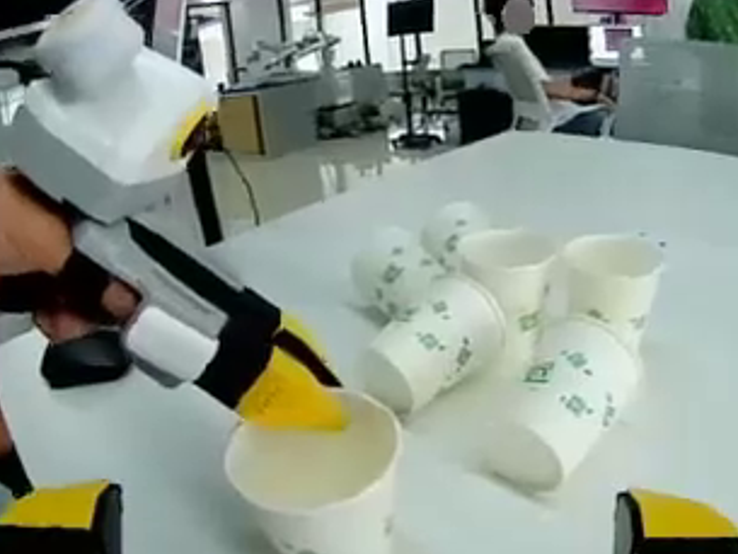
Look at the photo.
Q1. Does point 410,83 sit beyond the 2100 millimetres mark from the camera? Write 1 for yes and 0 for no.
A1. 1

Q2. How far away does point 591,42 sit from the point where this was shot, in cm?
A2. 263.7 centimetres

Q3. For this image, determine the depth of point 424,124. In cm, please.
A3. 496.7 centimetres

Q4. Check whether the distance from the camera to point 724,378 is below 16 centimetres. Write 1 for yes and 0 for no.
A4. 0

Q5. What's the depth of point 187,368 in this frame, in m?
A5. 0.176 metres

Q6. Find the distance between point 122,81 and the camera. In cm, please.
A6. 15.7 centimetres

